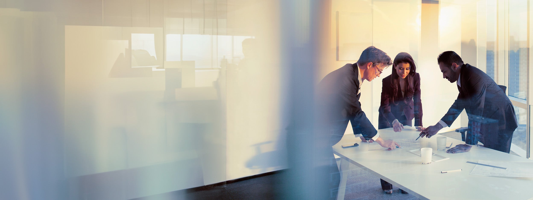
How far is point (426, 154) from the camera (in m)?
1.515
